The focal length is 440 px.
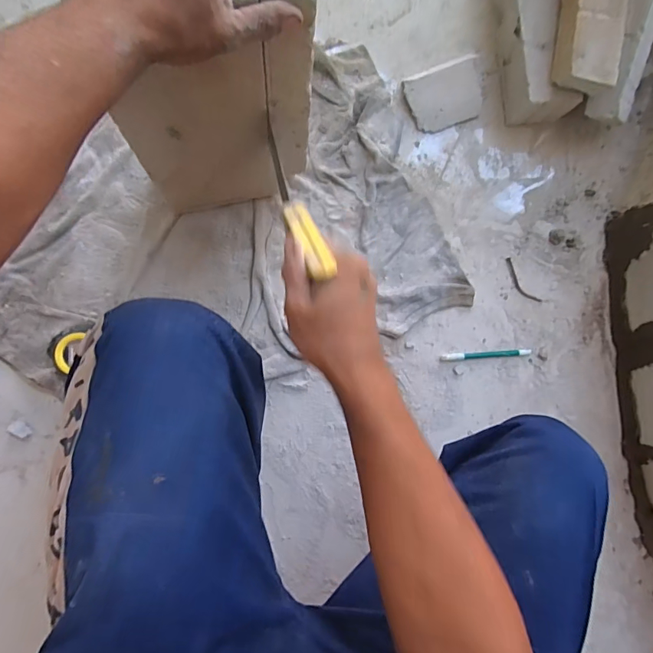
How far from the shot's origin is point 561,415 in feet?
2.320

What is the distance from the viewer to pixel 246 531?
0.423 metres

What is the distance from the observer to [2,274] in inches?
23.77

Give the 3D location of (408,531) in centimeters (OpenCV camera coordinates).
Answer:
(5.7, 14.2, 30.6)

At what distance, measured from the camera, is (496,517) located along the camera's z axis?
418 mm

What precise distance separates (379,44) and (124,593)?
30.35 inches

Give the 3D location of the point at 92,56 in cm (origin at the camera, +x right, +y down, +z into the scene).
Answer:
(-13.4, -15.5, 25.3)

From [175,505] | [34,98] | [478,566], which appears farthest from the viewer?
[175,505]

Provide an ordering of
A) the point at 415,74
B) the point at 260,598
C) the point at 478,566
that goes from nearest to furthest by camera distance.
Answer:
1. the point at 478,566
2. the point at 260,598
3. the point at 415,74

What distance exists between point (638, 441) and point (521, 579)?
0.435 metres

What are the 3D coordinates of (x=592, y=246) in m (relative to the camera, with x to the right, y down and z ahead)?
(0.436, -0.131, 0.720)

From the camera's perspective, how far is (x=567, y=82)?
24.35 inches

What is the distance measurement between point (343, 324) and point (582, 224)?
0.575 metres

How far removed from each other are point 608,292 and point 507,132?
308 mm

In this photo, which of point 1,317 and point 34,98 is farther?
point 1,317

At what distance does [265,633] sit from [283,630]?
0.023 meters

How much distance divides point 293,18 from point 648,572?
35.99 inches

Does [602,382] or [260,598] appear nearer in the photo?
[260,598]

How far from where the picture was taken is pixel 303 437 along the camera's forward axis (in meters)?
0.671

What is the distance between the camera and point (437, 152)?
2.288 feet

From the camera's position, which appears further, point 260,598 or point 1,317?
point 1,317

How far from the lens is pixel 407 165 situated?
0.690 m

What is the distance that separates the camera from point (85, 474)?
0.353 meters
